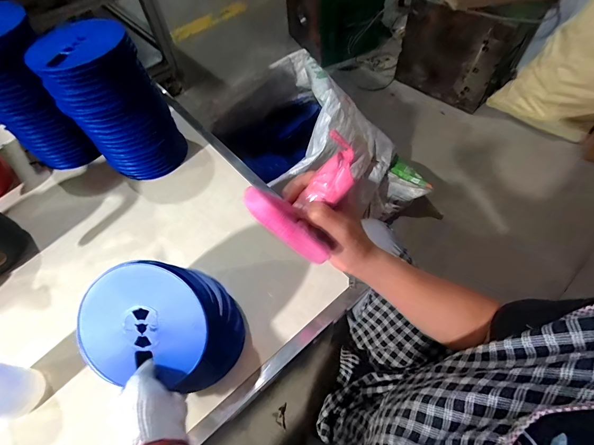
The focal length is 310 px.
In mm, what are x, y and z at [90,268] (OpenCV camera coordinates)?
(-413, 91, 611)

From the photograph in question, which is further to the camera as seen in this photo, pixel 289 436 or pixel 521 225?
pixel 521 225

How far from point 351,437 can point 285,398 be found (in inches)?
17.62

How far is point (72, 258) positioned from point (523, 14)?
166.0cm

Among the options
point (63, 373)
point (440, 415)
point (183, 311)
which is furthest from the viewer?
point (63, 373)

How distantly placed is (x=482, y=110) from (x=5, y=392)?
1906mm

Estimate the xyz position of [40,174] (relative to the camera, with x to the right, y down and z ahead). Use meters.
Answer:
(-0.639, -0.121, 0.763)

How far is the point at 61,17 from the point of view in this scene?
1540mm

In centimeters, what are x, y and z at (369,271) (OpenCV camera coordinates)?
(8.8, 6.0, 37.5)

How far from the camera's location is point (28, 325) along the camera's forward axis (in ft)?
1.803

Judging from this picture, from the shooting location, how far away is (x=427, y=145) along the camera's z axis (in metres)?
1.503

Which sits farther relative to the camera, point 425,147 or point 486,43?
point 425,147

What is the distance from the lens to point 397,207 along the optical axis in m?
1.168

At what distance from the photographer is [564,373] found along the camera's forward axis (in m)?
0.235

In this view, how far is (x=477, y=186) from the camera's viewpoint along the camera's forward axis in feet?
4.348

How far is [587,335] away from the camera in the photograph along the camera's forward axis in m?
0.242

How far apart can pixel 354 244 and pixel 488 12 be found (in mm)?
1275

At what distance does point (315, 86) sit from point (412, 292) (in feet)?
2.730

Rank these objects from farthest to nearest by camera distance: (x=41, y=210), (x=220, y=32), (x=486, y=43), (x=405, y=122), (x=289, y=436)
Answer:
(x=220, y=32)
(x=405, y=122)
(x=486, y=43)
(x=289, y=436)
(x=41, y=210)

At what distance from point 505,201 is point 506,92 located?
0.479m

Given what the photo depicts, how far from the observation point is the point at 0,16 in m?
0.591

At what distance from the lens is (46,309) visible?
568 millimetres

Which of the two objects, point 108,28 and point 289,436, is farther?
point 289,436
